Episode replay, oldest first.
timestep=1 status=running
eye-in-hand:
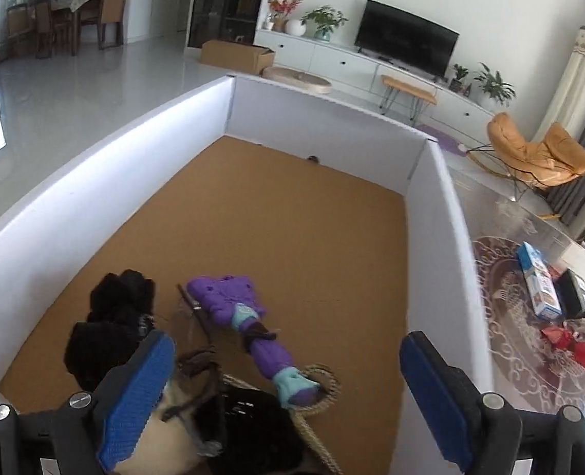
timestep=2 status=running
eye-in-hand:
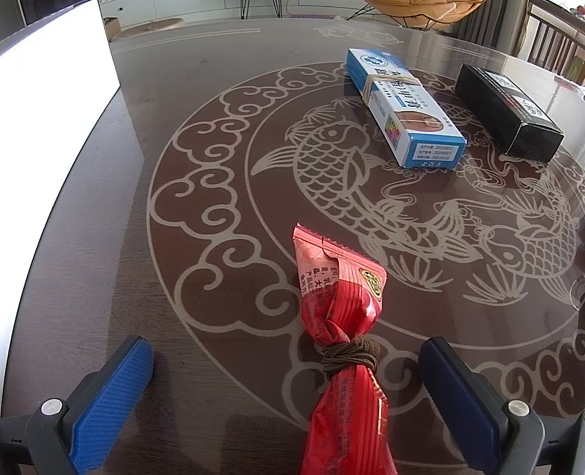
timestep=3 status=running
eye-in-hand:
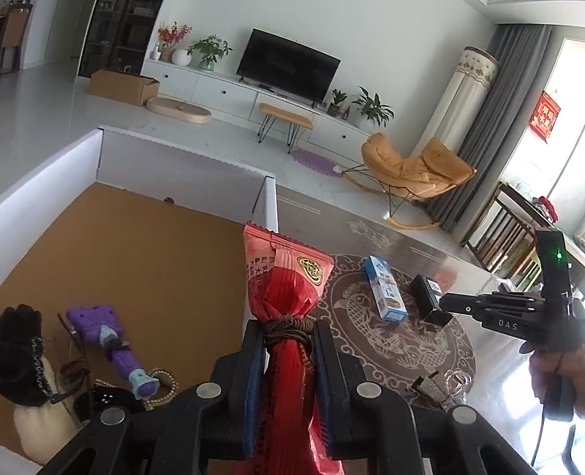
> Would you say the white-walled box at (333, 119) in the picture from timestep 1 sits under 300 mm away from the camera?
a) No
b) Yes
a) No
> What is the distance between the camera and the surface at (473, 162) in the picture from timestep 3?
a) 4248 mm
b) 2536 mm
b) 2536 mm
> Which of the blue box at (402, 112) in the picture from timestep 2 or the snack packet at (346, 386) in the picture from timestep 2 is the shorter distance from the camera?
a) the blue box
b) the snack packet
b) the snack packet
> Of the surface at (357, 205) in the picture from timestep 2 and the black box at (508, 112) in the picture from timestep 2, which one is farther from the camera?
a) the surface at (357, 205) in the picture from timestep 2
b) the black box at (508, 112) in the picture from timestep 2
b) the black box at (508, 112) in the picture from timestep 2
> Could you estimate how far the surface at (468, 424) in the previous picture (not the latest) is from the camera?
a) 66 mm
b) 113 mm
a) 66 mm
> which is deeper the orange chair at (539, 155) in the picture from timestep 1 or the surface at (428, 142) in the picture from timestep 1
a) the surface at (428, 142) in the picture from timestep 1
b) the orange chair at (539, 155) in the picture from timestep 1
b) the orange chair at (539, 155) in the picture from timestep 1
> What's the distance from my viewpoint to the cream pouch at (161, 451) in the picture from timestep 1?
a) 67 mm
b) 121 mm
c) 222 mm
b) 121 mm
